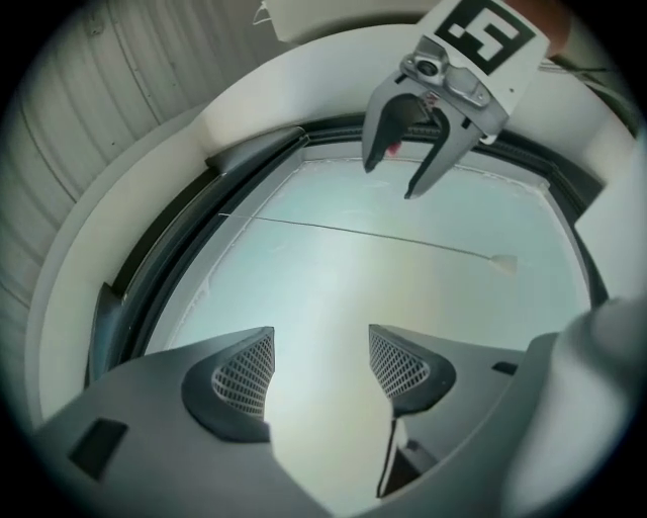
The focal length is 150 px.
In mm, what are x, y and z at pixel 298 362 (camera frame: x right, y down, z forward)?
(-28, 118, 148)

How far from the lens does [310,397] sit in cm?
12.4

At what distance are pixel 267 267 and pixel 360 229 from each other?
0.536 feet

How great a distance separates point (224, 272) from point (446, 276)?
0.355m

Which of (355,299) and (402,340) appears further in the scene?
(355,299)

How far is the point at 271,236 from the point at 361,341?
0.235 meters

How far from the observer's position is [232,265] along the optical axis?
265 millimetres

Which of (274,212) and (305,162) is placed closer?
(274,212)

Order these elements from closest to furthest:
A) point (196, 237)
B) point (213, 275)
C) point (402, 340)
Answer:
point (402, 340), point (196, 237), point (213, 275)

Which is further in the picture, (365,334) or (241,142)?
(241,142)

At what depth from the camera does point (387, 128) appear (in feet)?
0.414

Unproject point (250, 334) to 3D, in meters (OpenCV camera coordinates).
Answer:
(-0.044, 0.046, 0.080)

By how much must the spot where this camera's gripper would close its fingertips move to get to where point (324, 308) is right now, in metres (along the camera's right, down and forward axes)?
(-0.008, 0.009, 0.070)

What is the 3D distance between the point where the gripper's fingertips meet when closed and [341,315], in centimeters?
6.2

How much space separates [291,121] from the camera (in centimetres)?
44.1

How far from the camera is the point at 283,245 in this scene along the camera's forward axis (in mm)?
261

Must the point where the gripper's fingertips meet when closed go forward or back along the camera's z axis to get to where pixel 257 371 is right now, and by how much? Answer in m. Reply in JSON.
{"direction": "back", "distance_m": 0.036}

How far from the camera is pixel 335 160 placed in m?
0.421

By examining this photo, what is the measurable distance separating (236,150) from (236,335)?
0.836 metres

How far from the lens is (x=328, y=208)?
0.949ft

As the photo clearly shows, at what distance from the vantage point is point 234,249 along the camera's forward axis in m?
0.291

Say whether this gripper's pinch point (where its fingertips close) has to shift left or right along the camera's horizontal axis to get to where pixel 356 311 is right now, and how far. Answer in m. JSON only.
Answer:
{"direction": "right", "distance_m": 0.029}

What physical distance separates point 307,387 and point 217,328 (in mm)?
164

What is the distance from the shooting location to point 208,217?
0.225 metres

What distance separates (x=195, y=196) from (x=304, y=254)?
88.2 cm

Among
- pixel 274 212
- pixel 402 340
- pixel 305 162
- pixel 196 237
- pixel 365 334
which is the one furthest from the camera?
pixel 305 162

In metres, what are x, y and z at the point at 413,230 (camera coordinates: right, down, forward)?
(0.136, -0.040, 0.211)
